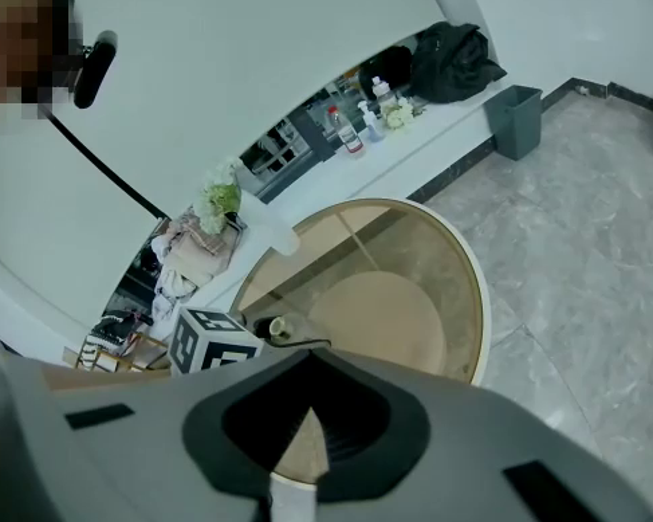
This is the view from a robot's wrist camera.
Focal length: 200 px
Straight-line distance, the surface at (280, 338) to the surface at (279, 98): 87.8 centimetres.
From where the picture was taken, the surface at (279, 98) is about 67.1 centimetres away.
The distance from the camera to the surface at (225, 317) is 22.2 centimetres.
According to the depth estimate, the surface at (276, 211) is 95.1 centimetres from the camera.
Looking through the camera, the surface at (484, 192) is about 78.9 centimetres away.
